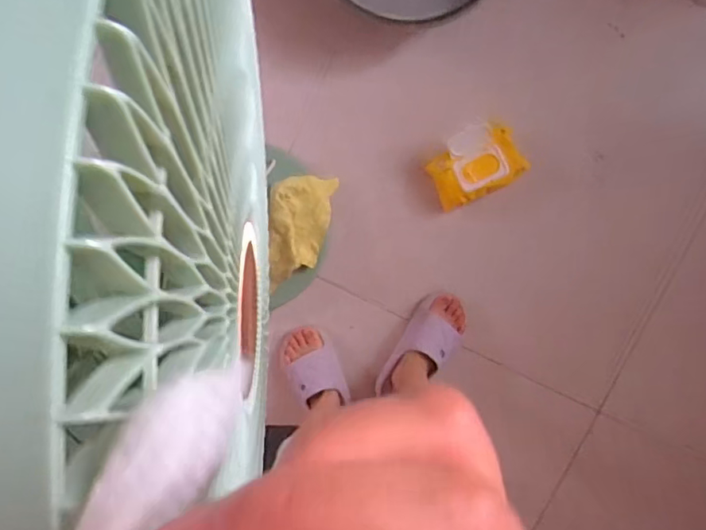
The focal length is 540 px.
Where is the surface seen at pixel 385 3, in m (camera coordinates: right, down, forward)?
(0.059, -0.474, 0.978)

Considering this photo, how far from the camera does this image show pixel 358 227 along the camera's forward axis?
1.068m

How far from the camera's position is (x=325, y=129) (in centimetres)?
105.1

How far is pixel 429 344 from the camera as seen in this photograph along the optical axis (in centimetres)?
102.2

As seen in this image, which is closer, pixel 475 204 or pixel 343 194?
pixel 343 194

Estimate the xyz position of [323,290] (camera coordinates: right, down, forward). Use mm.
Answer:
(-59, 51, 1089)

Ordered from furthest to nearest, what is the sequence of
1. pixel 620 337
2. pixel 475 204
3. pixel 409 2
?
1. pixel 475 204
2. pixel 620 337
3. pixel 409 2

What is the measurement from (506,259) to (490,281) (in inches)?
2.94

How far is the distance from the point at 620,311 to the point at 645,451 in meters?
0.618

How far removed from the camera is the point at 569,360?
1184 mm

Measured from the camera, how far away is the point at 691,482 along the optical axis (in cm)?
143.8

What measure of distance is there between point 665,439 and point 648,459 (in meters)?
0.126

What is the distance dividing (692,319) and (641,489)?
2.363 feet

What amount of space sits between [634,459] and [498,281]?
2.266 ft

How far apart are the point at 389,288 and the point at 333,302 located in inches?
4.55

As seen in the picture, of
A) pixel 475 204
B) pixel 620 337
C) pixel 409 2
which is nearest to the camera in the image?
pixel 409 2

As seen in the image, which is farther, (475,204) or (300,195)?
(475,204)

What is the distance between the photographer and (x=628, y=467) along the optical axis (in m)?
1.539

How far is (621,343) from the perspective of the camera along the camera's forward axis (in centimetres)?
107.6

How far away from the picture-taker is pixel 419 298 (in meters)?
1.063

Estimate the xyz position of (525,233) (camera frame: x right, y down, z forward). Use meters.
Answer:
(0.395, -0.072, 1.231)

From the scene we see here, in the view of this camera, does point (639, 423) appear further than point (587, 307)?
Yes

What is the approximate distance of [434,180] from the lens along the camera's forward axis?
1.017 meters
